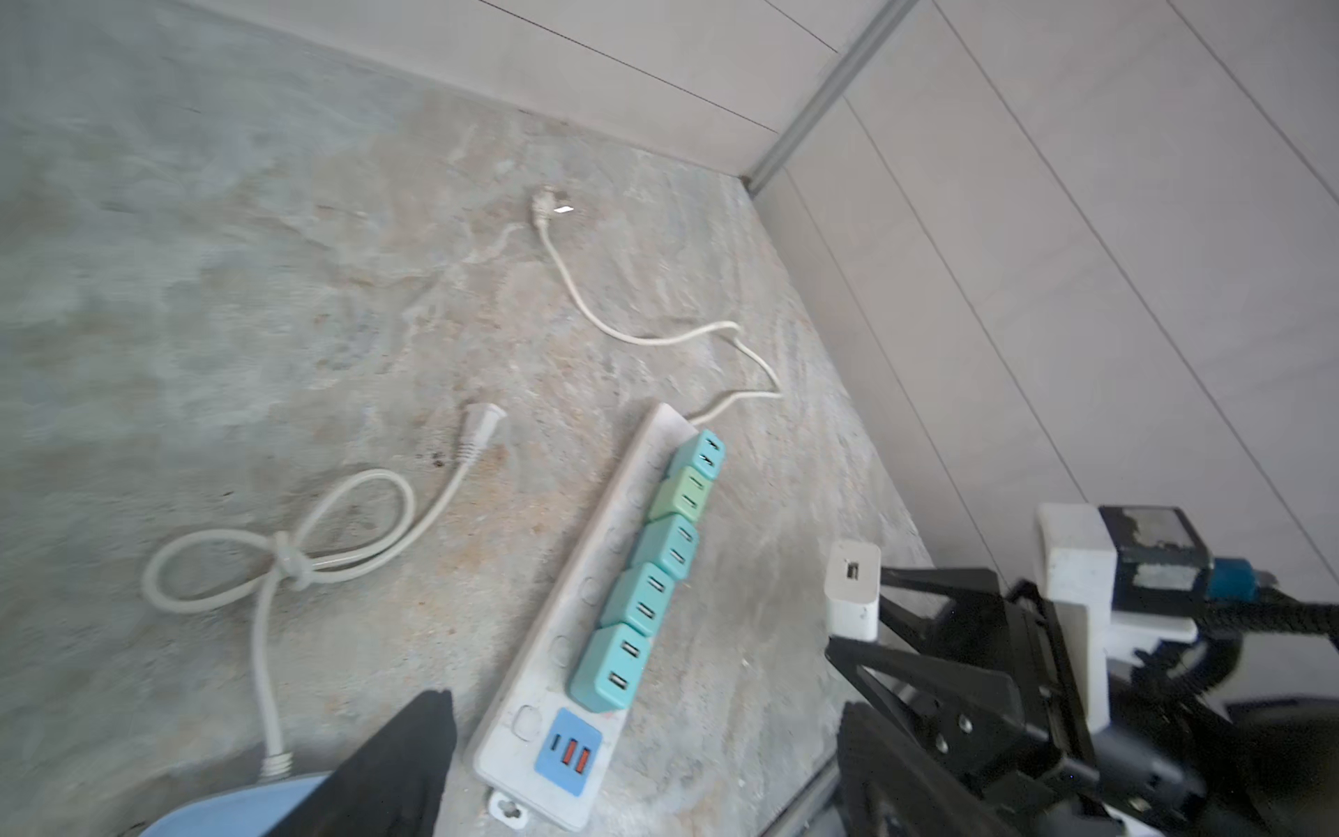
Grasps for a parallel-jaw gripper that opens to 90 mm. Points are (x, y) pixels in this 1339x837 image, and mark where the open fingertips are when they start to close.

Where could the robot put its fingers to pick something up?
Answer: [[320, 479], [367, 513]]

